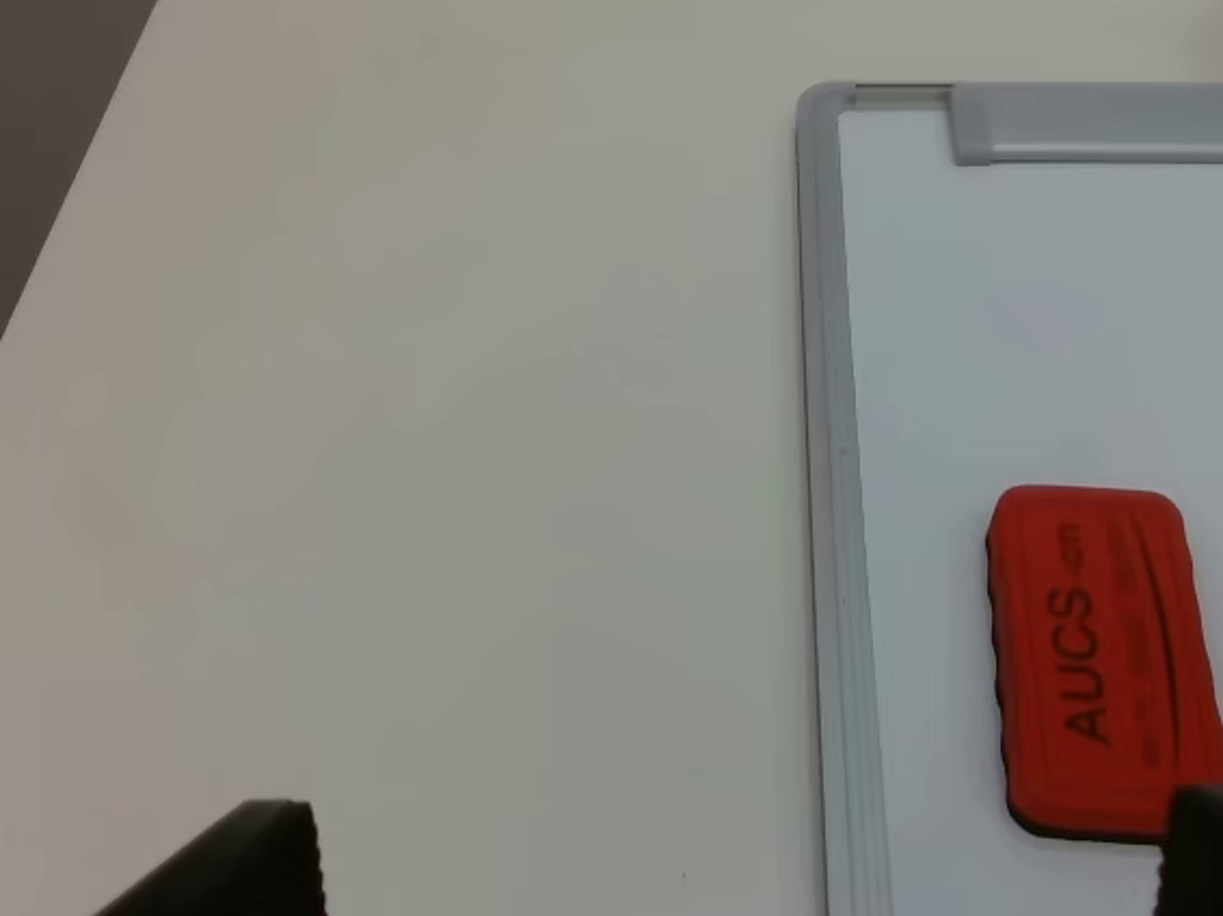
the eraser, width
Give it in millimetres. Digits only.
57
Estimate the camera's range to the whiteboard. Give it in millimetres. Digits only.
483
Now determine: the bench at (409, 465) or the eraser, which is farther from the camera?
bench
